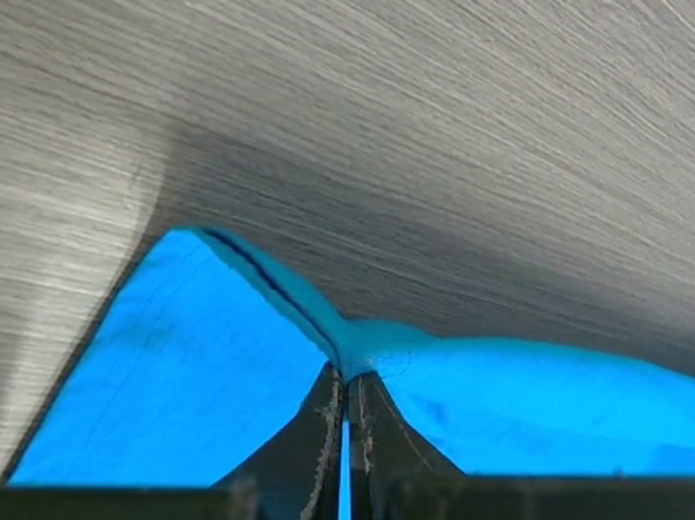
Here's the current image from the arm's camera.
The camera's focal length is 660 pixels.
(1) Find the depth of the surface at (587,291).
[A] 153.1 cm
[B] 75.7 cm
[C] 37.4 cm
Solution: C
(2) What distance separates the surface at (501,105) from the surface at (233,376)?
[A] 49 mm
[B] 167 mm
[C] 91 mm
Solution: B
